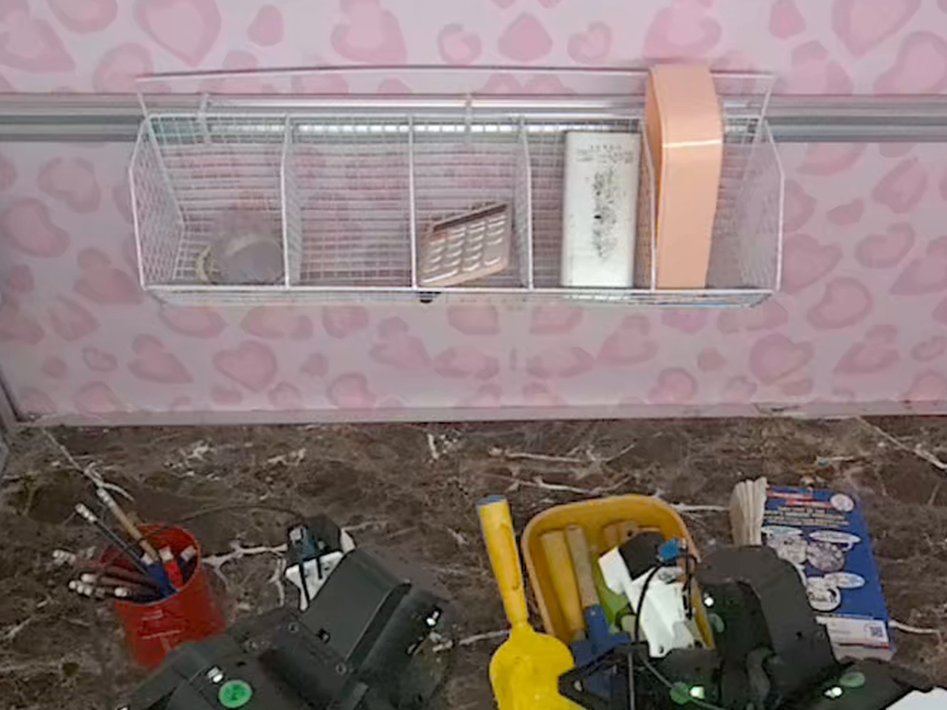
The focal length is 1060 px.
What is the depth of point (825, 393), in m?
1.261
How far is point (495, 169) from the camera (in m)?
1.038
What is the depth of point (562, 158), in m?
0.947
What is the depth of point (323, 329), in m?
1.182
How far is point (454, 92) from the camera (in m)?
0.967
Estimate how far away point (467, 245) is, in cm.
96.5
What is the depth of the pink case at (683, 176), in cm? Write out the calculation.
Physical span ≈ 18.7 cm
Edge pixels: (683, 60), (683, 292)
Apparent span = 292 - 60 = 232 px
Depth = focal length × physical span / apparent span = 1060 × 18.7 / 232 = 85.4 cm
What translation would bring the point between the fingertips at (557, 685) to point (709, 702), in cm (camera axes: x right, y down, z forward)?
9.5, -0.7, -10.9
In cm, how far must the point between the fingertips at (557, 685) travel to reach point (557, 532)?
23.5
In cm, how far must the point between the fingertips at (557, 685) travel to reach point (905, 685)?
28.3
